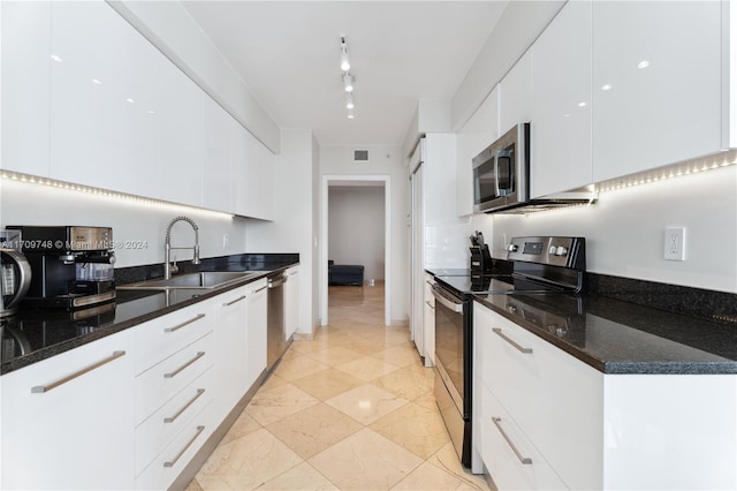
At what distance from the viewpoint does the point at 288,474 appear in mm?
1664

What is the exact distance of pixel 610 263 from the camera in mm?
1493

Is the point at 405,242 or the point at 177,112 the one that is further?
the point at 405,242

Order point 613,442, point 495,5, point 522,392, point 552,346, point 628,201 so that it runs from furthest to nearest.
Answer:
point 495,5 > point 628,201 > point 522,392 > point 552,346 > point 613,442

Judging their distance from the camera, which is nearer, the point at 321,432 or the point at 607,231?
the point at 607,231

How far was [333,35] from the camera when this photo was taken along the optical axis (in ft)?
7.04

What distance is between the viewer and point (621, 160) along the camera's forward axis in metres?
1.08

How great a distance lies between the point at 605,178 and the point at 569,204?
633mm

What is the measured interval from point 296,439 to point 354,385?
787mm

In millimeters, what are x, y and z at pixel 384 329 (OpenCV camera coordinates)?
(208, 1118, 4348)

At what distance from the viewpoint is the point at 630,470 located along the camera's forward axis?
30.0 inches

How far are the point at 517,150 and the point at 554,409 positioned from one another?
1.29 m

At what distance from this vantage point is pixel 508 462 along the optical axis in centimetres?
128

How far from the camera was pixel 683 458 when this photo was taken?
748 millimetres

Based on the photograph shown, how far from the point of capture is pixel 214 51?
226 centimetres

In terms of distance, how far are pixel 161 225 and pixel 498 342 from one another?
2273 millimetres

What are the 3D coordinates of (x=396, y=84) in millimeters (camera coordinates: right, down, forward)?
(245, -1395, 2818)

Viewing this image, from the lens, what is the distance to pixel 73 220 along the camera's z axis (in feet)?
5.25

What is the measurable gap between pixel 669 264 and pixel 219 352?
7.02ft

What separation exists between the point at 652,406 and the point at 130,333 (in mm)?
1551

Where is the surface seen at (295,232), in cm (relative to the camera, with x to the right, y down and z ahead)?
(-89, -16, 393)

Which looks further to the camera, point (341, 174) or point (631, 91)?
point (341, 174)

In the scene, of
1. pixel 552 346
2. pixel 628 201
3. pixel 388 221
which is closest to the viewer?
pixel 552 346
